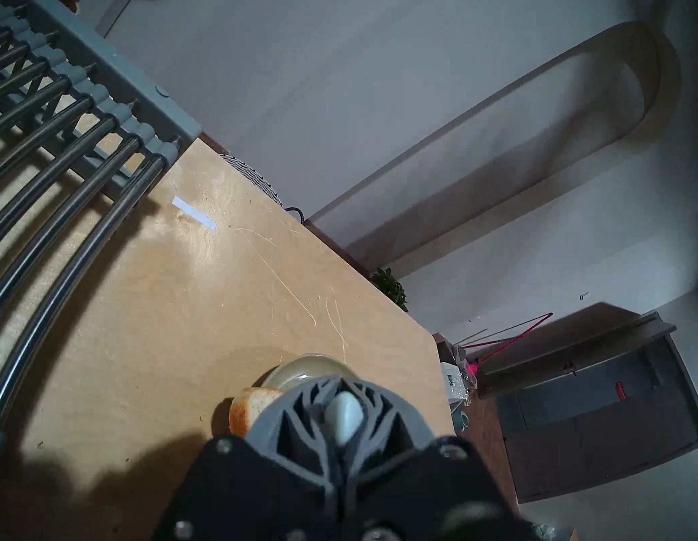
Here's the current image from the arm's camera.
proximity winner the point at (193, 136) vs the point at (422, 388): the point at (193, 136)
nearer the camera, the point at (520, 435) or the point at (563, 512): the point at (563, 512)
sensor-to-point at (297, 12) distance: 1.25m
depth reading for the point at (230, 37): 1.30m
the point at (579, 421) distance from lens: 3.22m
